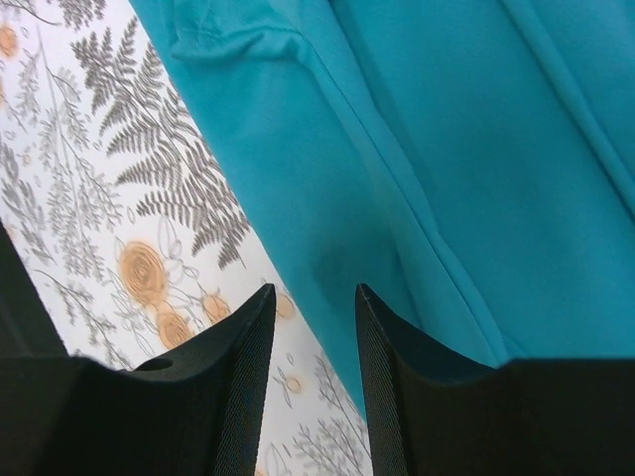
I want to know how far the spot at pixel (487,303) is from the camera.
The distance between the lens and the spot at pixel (487,303) is 6 inches.

I want to know how far the spot at pixel (391,79) is from the camera.
The distance between the lens and the spot at pixel (391,79) is 6 inches.

I want to know how far the spot at pixel (4,129) is from the camera.
The distance between the lens and the spot at pixel (4,129) is 10 inches.

I want to know how far the spot at pixel (385,122) is from the camera.
The distance between the lens and the spot at pixel (385,122) is 6 inches.

I want to know how far the spot at pixel (361,390) is from the camera.
The distance between the lens and the spot at pixel (361,390) is 7 inches.

I want to know how far the spot at pixel (70,285) is from the camera.
The distance between the lens and the spot at pixel (70,285) is 11 inches.

